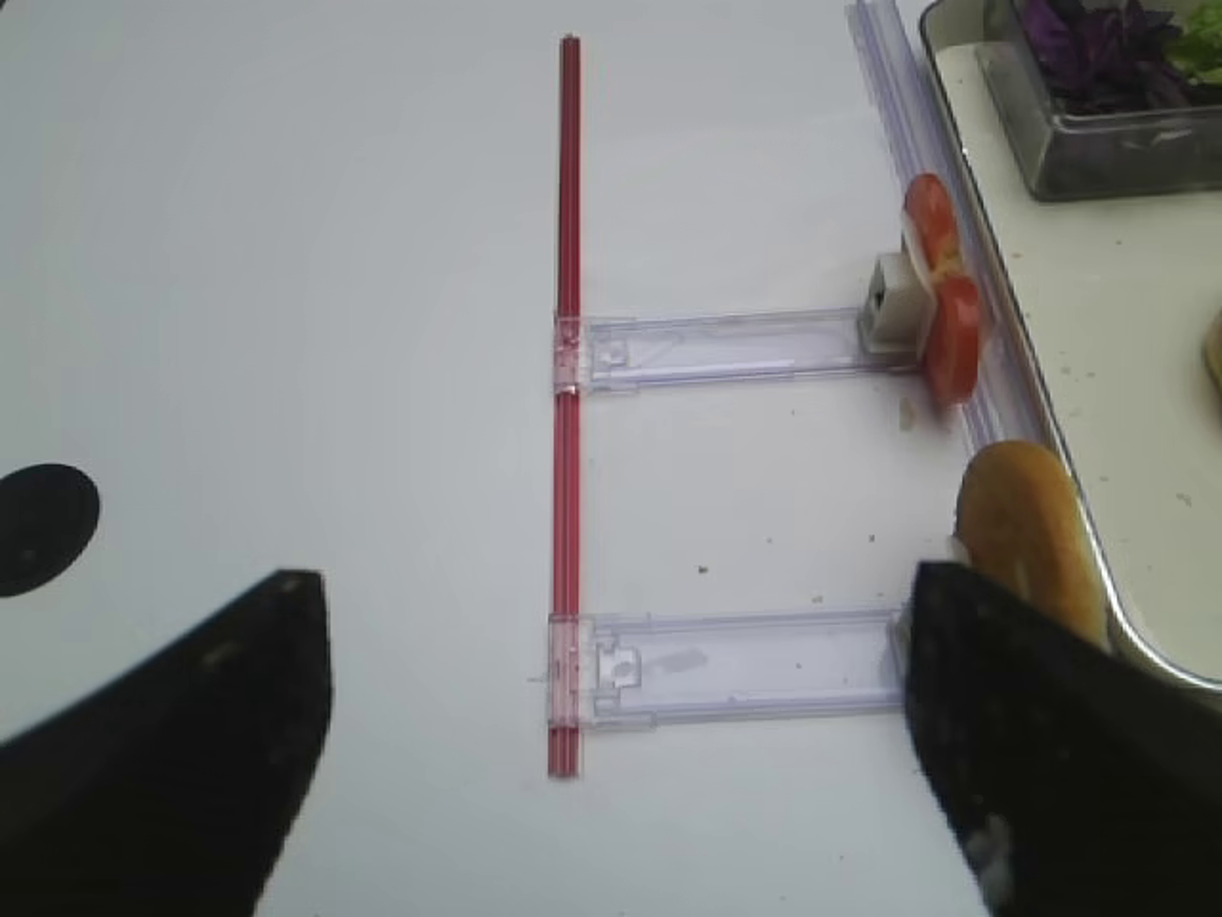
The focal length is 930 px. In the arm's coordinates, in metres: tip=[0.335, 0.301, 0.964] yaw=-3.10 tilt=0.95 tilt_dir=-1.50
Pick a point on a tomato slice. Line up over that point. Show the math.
Tomato slice: at (951, 348)
Going straight down, the gripper lands at: (640, 866)
Gap right in the picture ≈ 0.117 m
Gap up in the picture ≈ 0.160 m
Picture right, in the arm's axes = (cos(yaw), sin(yaw)) = (cos(-3.10), sin(-3.10)) = (-0.999, -0.042)
Picture up, in the arm's axes = (-sin(yaw), cos(yaw)) = (0.042, -0.999)
Move = gap right · picture right + gap up · picture up = 0.117 · (-0.999, -0.042) + 0.160 · (0.042, -0.999) = (-0.110, -0.165) m
Target = tip + move = (0.335, 0.301) + (-0.110, -0.165) = (0.225, 0.136) m
Distance to move = √((-0.110)² + (-0.165)²) = 0.198 m
Already lined up (within 0.02 m)? 0.198 ≥ 0.02, so no
